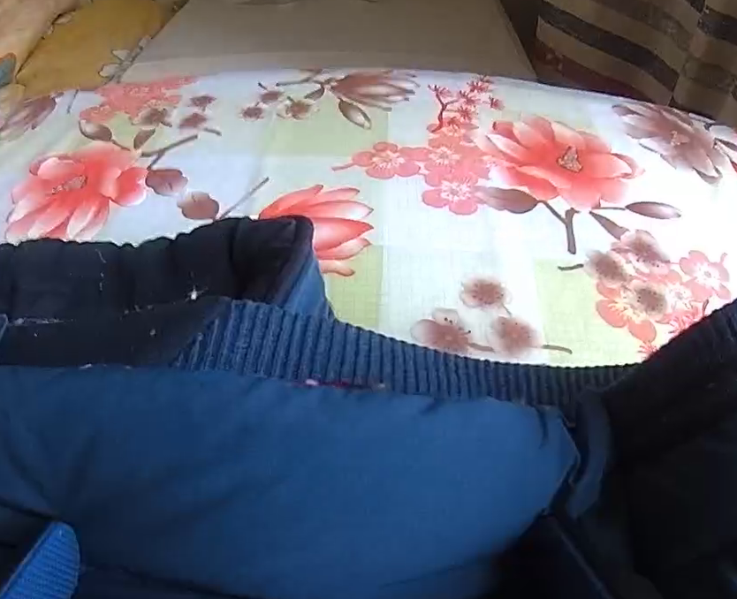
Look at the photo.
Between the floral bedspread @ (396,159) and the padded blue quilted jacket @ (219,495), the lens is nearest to the padded blue quilted jacket.
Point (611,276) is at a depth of 8 in.
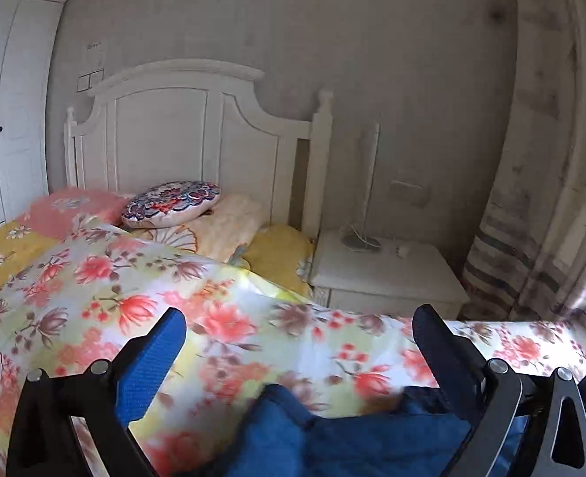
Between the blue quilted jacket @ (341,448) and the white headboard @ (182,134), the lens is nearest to the blue quilted jacket.
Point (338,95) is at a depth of 38 in.
